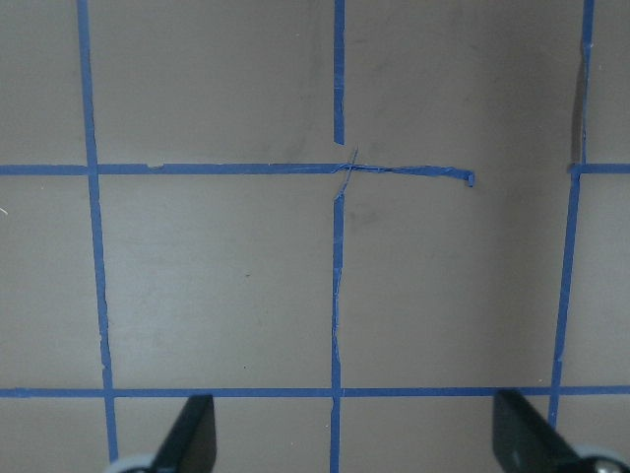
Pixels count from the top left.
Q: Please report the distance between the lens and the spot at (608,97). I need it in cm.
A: 44.8 cm
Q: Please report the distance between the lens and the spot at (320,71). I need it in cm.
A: 44.2 cm
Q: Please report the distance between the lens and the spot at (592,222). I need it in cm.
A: 47.0 cm
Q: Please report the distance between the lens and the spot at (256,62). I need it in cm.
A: 44.0 cm
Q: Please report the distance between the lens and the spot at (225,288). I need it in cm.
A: 47.9 cm
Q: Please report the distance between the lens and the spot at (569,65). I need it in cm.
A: 44.3 cm
